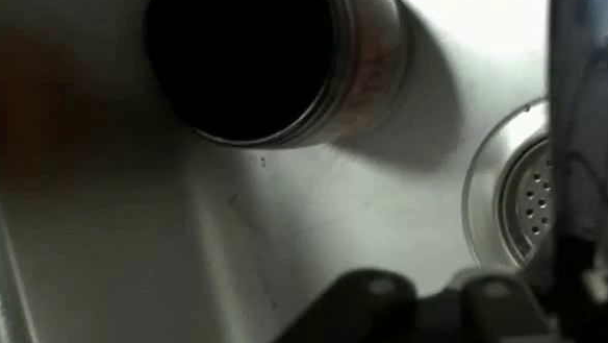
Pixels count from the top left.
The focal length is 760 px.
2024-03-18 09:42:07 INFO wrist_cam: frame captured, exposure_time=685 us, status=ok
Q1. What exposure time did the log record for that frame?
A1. 685 us

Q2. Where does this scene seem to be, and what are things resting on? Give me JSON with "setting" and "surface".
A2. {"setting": "sink", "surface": "smooth grey metal basin"}

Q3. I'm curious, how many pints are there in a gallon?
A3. There are 8 pints in a gallon.

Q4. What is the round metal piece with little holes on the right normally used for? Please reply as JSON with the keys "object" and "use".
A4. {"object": "drain strainer", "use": "letting water drain away while catching solid bits"}

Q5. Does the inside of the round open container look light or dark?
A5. Very dark

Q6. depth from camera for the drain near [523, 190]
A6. approximately 15.1 inches

